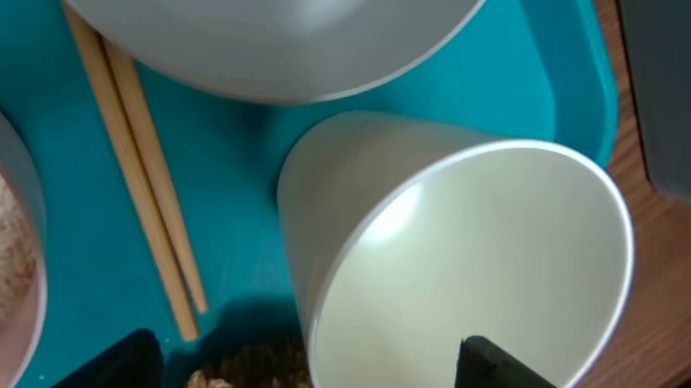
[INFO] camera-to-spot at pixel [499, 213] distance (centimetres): 14.2
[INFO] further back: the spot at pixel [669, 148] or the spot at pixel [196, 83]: spot at pixel [669, 148]
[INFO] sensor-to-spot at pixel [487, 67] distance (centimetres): 17.7
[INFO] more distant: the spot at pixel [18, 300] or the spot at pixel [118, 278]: spot at pixel [118, 278]
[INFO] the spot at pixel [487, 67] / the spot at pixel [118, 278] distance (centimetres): 15.4
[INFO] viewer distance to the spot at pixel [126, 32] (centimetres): 9.7
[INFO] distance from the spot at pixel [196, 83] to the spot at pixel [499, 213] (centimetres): 9.3
